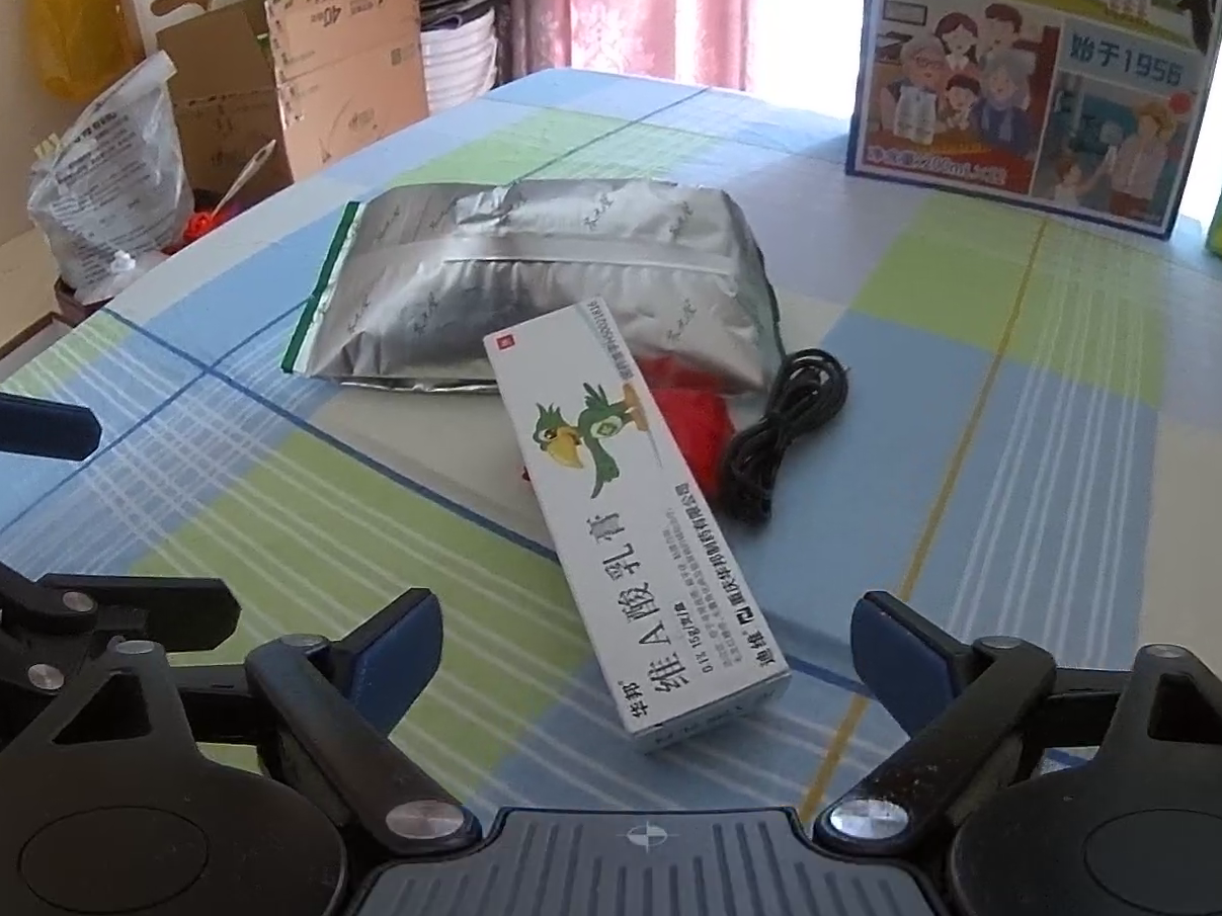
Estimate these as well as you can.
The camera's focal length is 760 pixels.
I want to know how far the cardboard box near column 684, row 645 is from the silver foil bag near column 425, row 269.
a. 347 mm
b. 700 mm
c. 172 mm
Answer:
c
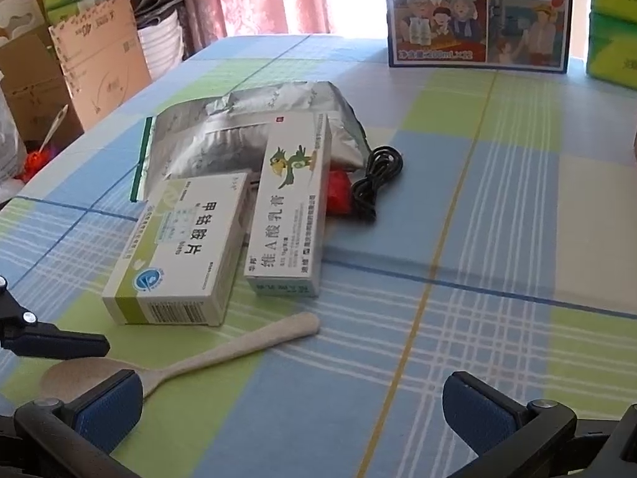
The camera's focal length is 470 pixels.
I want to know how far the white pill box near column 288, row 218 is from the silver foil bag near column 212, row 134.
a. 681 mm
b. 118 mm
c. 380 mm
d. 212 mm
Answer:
b
